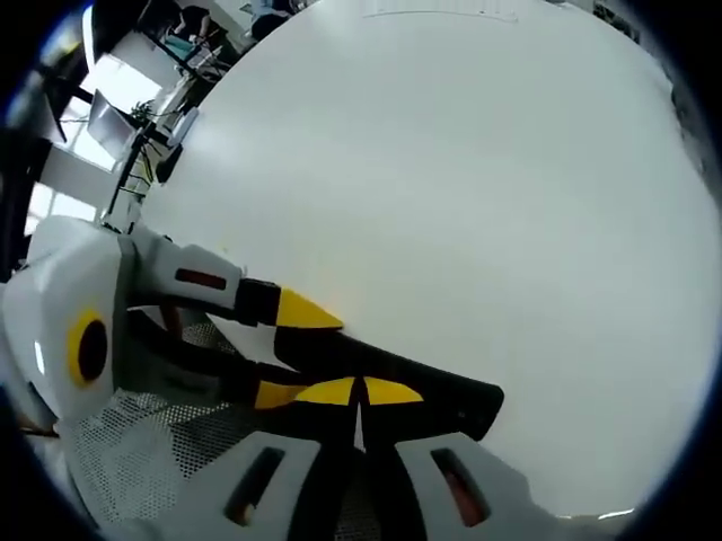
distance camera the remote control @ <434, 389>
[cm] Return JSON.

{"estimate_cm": 9.8}

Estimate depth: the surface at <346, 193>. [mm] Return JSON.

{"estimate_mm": 157}

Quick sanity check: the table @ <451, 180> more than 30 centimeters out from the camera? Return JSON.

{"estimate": false}

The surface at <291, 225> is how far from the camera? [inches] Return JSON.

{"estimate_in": 6.7}

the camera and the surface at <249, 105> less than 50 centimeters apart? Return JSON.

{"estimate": true}

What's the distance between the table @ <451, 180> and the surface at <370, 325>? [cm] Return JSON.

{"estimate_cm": 9.9}

